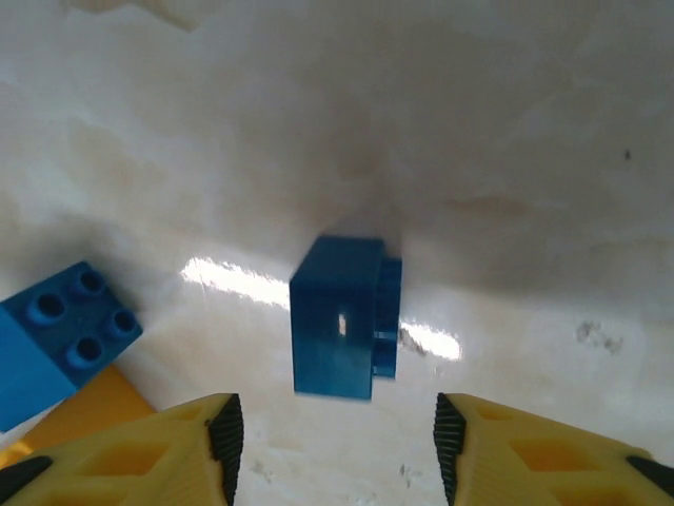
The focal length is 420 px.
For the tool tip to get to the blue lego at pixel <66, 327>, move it 79 mm to the left, 2 mm up and 30 mm forward.
